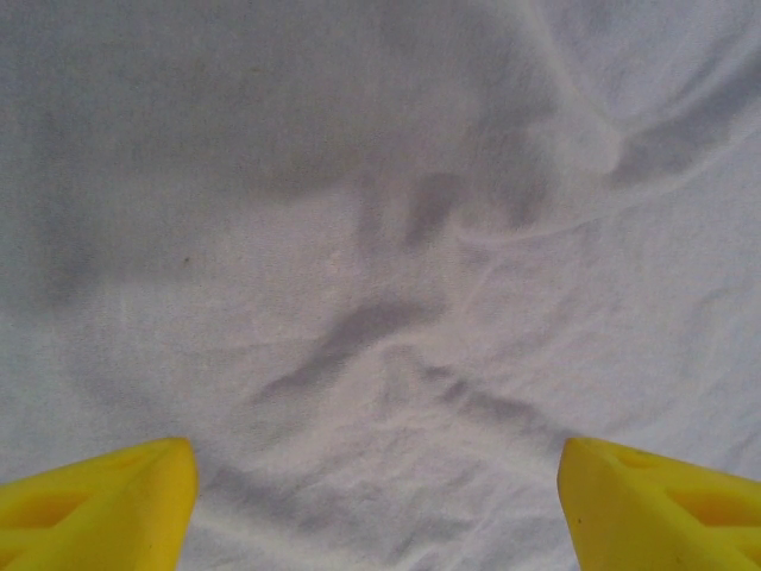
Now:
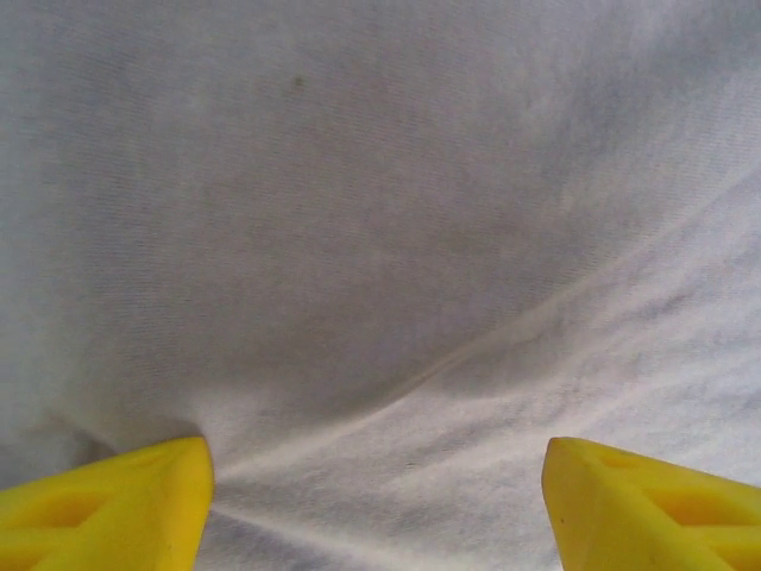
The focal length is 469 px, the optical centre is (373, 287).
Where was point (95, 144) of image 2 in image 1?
[27, 333]
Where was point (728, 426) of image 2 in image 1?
[480, 481]
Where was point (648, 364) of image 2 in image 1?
[408, 442]
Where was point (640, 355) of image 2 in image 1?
[401, 436]
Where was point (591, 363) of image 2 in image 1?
[364, 443]
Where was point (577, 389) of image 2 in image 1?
[357, 460]
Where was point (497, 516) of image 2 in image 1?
[312, 551]
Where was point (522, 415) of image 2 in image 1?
[319, 479]
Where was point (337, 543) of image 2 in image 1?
out of view
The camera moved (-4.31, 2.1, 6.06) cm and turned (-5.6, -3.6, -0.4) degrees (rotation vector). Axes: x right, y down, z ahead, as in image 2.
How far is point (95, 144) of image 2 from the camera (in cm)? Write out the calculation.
Match in image 1: (27, 333)
Lens distortion: small
With the camera's turn undone = (27, 333) rotated by (5.6, 3.6, 0.4) degrees = (72, 284)
Shift in y = 284 - 144 = 140 px
Pixels from centre = 284 - 287 = -3 px
Depth = (focal length * move down - pixels from centre * move ahead) / shift = (469 * 2.1 - (-3) * 6.06) / 140 = (984.9 - (-18.18)) / 140 = 1003.08 / 140 = 7.2 cm
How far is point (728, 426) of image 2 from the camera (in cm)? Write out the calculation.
Match in image 1: (480, 481)
Lens distortion: small
With the camera's turn undone = (480, 481) rotated by (5.6, 3.6, 0.4) degrees = (506, 433)
Shift in x = 506 - 728 = -222 px
Pixels from centre = 506 - 373 = 133 px
Depth = (focal length * move right - pixels from centre * move ahead) / shift = (469 * (-4.31) - 133 * 6.06) / (-222) = (-2021.39 - 805.98) / (-222) = -2827.37 / (-222) = 12.7 cm
